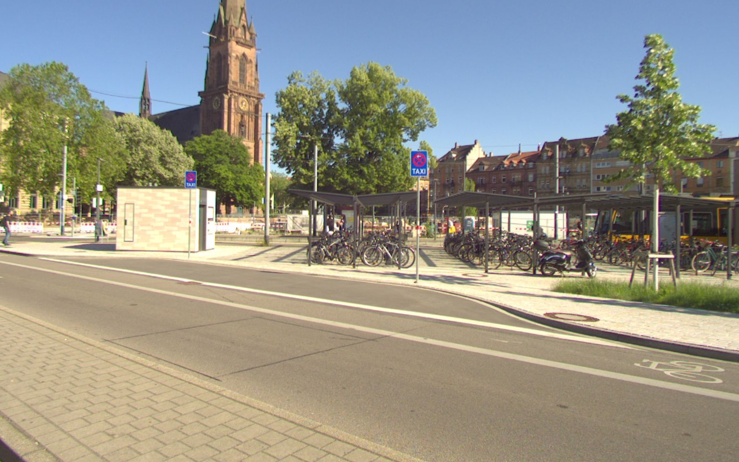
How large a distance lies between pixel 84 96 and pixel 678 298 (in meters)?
68.6

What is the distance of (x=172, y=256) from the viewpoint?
20.1m

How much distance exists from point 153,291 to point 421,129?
177 feet

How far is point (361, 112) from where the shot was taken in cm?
5973

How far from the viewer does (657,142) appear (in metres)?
11.8

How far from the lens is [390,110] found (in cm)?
6162

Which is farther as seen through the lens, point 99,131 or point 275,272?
point 99,131

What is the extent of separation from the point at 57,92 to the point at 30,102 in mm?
3272

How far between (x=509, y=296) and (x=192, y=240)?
15.0 metres

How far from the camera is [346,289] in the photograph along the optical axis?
11335 millimetres

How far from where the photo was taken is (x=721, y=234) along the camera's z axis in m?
29.6

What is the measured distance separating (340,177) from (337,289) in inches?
1901

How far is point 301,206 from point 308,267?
48378mm

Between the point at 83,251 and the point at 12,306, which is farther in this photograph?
the point at 83,251

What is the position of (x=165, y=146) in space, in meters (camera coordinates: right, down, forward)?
(-30.22, -12.07, 71.23)

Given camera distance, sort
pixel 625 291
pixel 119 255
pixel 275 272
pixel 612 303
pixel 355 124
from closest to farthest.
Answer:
pixel 612 303 → pixel 625 291 → pixel 275 272 → pixel 119 255 → pixel 355 124

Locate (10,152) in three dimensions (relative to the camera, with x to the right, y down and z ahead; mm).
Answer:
(-43462, -9199, 56399)

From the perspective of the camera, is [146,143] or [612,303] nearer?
[612,303]

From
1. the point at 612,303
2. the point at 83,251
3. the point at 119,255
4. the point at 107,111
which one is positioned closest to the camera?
the point at 612,303

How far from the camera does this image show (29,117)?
55209 millimetres

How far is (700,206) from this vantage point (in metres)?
17.9

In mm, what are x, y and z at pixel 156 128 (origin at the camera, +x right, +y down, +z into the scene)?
(-31859, -14788, 71354)

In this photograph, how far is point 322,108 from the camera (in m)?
68.1
